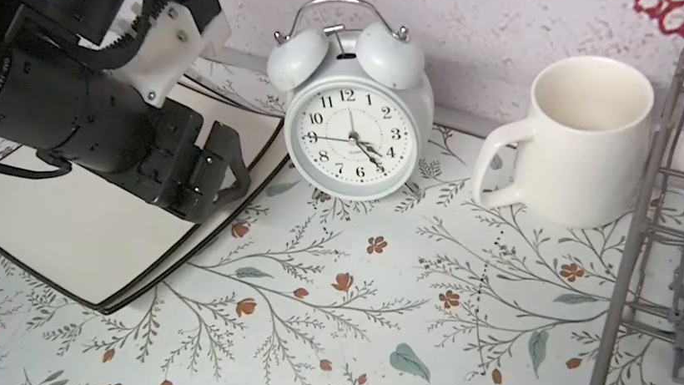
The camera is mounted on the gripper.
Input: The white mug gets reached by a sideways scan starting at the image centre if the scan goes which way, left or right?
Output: right
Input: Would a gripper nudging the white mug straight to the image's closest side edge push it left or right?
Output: right
